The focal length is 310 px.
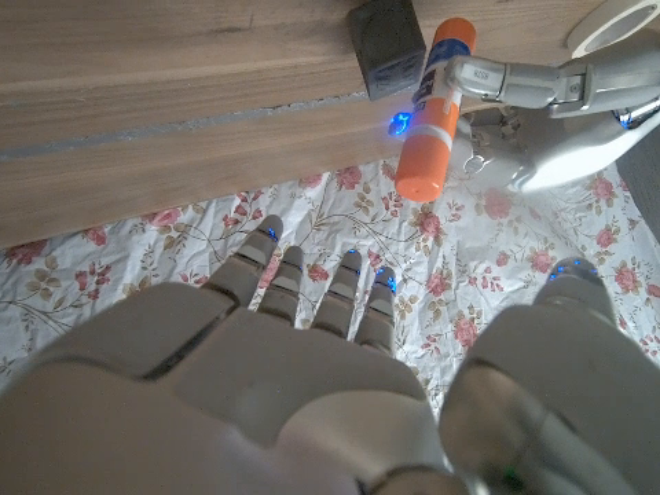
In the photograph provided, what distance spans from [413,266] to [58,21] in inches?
23.61

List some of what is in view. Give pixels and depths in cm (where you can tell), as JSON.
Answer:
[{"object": "orange cap", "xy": [420, 175]}, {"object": "block", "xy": [387, 39], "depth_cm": 26.9}]

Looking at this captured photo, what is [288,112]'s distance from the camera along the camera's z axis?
39.7 centimetres

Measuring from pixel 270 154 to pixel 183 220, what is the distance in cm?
21.8

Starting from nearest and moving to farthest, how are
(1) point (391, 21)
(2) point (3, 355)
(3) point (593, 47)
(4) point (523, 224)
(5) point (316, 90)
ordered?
(1) point (391, 21), (5) point (316, 90), (3) point (593, 47), (2) point (3, 355), (4) point (523, 224)

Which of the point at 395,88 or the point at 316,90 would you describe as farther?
the point at 316,90

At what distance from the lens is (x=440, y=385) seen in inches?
25.09

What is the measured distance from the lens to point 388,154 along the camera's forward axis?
2.251ft

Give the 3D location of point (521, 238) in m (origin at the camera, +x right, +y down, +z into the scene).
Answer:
(0.472, -0.020, 0.723)

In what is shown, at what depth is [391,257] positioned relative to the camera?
65.8 cm

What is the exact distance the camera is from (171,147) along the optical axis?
1.289 feet

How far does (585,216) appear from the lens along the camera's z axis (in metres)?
0.80

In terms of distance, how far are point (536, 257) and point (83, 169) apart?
0.87m

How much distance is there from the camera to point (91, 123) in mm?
310

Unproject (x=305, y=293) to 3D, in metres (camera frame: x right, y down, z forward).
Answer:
(-0.046, 0.087, 0.625)

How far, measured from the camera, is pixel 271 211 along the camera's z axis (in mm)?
627

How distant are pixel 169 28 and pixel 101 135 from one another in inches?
5.91

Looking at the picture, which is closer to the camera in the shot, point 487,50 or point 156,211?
point 487,50
